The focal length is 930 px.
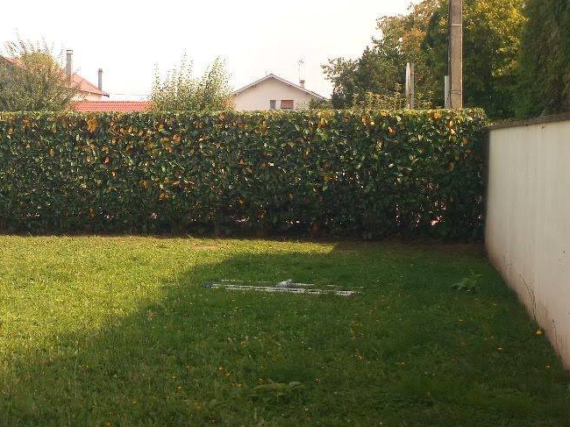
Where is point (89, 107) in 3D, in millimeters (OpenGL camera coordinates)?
(-8444, 4585, -39425)

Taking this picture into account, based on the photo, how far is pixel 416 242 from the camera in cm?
1476

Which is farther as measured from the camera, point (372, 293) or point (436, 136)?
point (436, 136)

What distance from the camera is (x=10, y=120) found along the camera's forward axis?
1543 centimetres

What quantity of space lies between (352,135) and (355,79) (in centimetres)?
2640

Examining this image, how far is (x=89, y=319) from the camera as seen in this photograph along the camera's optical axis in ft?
26.2

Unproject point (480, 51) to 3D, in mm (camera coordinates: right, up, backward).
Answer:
(5608, 4694, -27626)

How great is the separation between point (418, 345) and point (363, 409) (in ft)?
5.70

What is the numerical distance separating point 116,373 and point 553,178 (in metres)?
3.68

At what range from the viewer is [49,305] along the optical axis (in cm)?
862

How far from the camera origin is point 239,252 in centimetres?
1321

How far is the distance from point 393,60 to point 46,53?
1875 centimetres

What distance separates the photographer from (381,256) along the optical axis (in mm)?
12971

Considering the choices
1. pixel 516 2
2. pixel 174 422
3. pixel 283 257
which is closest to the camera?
pixel 174 422

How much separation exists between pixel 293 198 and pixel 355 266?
11.3 feet

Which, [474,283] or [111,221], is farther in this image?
[111,221]

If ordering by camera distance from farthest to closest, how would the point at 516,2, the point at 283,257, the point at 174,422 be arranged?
the point at 516,2, the point at 283,257, the point at 174,422

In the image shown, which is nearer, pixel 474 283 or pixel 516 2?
pixel 474 283

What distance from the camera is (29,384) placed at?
5.92 metres

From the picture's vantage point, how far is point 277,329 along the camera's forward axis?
7.72 m

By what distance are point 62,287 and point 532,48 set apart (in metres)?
8.62

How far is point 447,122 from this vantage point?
1452cm

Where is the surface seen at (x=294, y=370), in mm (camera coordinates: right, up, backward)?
(56, -1057, -6341)
